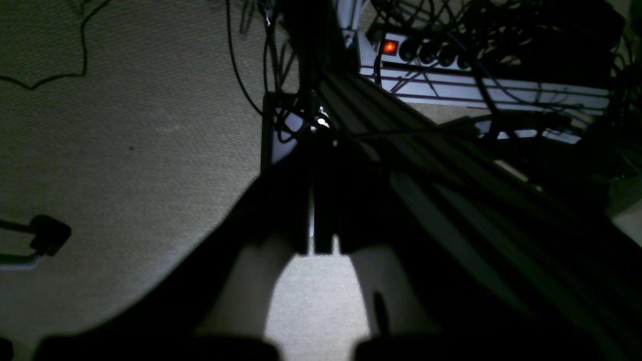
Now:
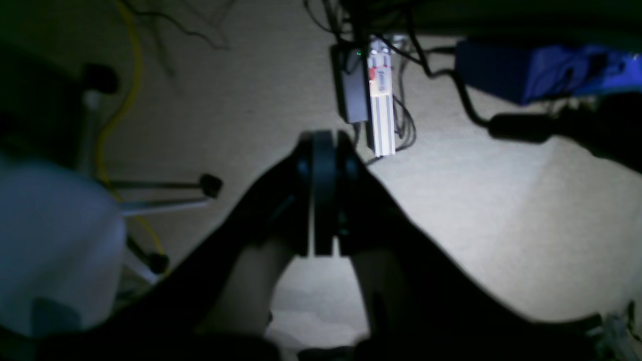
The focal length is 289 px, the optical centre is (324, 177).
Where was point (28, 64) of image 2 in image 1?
out of view
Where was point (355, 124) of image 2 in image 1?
hidden
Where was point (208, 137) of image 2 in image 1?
[56, 169]
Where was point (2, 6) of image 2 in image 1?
out of view
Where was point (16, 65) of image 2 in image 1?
out of view
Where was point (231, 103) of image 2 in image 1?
[103, 132]
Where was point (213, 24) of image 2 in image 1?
[88, 14]
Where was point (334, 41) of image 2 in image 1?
[268, 89]
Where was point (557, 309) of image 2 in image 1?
out of view
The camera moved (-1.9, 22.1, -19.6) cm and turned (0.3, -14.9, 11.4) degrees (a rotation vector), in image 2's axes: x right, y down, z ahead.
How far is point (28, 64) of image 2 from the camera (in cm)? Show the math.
Same point in image 1: out of view, so can't triangulate
Estimated depth ≈ 80.3 cm
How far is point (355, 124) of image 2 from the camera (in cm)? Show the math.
Same point in image 1: hidden, so can't triangulate
Estimated depth ≈ 97.3 cm
